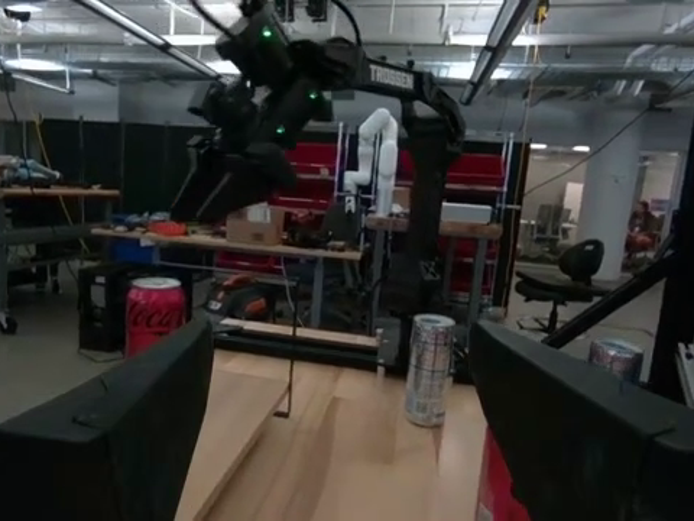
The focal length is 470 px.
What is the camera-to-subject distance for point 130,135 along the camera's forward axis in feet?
14.341

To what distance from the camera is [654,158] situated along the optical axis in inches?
187.15

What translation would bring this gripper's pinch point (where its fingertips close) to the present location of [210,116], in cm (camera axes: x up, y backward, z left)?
(16.9, -36.6, 14.4)

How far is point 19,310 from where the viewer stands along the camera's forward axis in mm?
3765

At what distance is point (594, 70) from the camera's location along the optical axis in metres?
4.632

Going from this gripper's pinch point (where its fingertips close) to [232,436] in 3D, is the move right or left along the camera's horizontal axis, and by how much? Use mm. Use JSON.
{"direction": "left", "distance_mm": 114}

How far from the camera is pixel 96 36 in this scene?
4573 mm

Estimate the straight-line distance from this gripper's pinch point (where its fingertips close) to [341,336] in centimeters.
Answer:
80.6

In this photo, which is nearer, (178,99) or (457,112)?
(457,112)

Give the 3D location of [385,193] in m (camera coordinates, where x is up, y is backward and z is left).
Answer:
(0.413, -2.921, -0.229)

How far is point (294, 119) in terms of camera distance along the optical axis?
20.44 inches

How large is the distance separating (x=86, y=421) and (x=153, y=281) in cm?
51.3

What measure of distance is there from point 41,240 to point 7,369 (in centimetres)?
141.1

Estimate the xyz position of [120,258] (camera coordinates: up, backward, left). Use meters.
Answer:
(0.017, -3.599, 1.808)

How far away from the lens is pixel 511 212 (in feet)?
12.222

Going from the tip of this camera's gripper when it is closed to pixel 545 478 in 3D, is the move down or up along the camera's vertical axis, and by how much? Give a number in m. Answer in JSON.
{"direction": "down", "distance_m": 0.018}

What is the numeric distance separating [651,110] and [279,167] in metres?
5.374

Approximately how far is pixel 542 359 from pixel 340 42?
533 millimetres

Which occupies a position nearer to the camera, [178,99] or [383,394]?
[383,394]

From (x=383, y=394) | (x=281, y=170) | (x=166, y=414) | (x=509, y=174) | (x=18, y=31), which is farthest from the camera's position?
(x=18, y=31)

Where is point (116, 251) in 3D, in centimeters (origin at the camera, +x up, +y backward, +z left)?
(7.5, -359.1, 184.0)

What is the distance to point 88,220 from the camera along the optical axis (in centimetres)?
420.0

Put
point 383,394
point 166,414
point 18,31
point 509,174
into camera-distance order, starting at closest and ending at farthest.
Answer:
point 166,414 → point 383,394 → point 509,174 → point 18,31

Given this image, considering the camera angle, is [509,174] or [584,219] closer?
[509,174]

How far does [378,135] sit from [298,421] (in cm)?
266.0

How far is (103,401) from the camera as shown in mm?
62

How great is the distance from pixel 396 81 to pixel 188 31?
4.727 m
